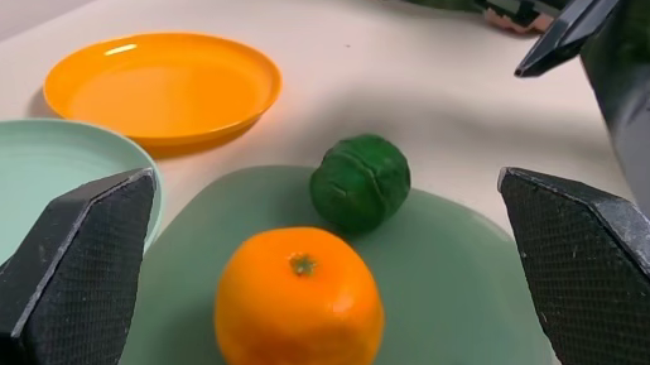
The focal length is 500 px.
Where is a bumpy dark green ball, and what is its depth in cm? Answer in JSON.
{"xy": [362, 178], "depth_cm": 28.1}
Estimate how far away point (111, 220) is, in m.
0.08
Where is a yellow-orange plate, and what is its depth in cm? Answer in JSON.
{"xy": [160, 89], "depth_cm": 46.0}
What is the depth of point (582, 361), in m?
0.07
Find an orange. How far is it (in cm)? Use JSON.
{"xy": [298, 301], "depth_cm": 19.1}
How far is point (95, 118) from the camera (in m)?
0.41
